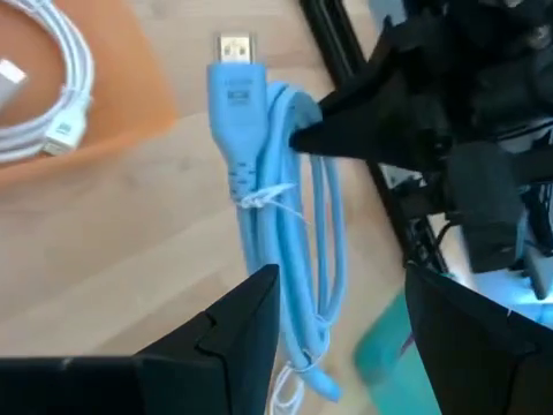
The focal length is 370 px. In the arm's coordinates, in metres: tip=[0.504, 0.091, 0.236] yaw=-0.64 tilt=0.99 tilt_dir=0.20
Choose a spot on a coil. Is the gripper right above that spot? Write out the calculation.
Coil: at (280, 219)
Spot straight below the gripper: (88, 311)
Error right in the image ≈ 0.002 m
Error up in the image ≈ 0.024 m
Image right, in the arm's axes = (cos(yaw), sin(yaw)) = (cos(-0.64), sin(-0.64)) = (0.802, -0.597)
Image up, in the arm's axes = (-sin(yaw), cos(yaw)) = (0.597, 0.802)
Move = error right · image right + error up · image up = 0.002 · (0.802, -0.597) + 0.024 · (0.597, 0.802) = (0.016, 0.018) m
Goal = tip + move = (0.504, 0.091) + (0.016, 0.018) = (0.520, 0.109) m
Length of the move = √(0.016² + 0.018²) = 0.024 m
Lined up (within 0.02 m)? 0.024 ≥ 0.02, so no
